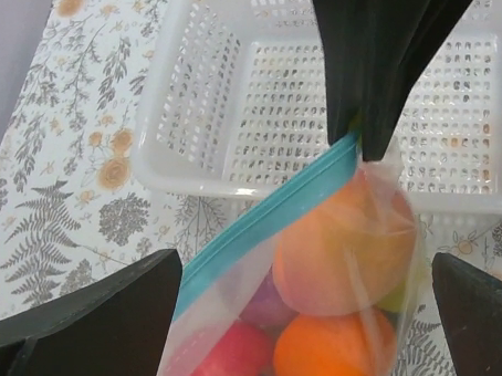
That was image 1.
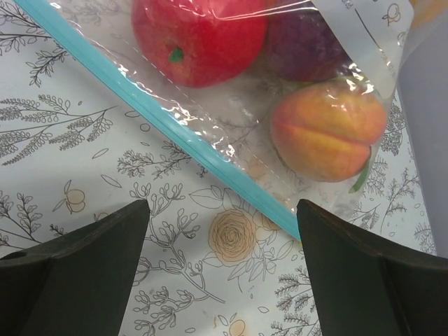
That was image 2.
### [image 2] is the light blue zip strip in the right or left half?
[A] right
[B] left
B

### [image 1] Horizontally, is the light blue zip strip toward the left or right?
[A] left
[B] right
B

